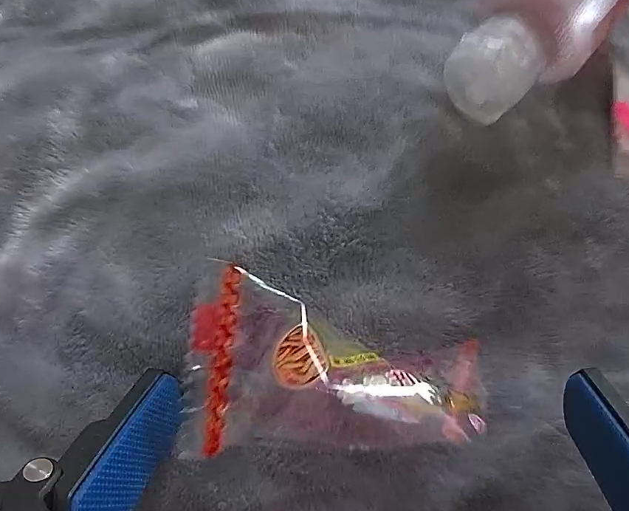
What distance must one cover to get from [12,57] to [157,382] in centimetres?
13.4

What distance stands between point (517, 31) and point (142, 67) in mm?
121

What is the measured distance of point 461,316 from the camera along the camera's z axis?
11.9 centimetres

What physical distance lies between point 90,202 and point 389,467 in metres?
0.110

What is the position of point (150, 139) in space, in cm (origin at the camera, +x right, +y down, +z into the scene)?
(-5.0, -3.4, 12.7)

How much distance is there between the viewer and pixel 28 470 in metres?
0.068

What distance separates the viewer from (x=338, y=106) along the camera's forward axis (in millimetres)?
132

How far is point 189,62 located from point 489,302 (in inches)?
4.65

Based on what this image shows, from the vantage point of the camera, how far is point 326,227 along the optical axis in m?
0.123

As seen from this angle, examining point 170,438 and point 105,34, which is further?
point 105,34

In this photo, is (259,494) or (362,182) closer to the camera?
(259,494)

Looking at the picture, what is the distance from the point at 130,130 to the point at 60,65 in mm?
44

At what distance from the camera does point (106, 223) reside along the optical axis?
0.120m

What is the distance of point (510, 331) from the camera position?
0.119 meters

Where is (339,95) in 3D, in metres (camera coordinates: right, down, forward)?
(0.007, -0.049, 0.133)

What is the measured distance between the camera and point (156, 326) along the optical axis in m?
0.113

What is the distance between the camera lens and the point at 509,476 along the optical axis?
0.109 m

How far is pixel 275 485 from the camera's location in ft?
0.345

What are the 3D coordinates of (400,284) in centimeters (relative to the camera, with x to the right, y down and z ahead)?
(2.3, 0.8, 12.0)

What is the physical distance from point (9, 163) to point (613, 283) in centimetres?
20.1
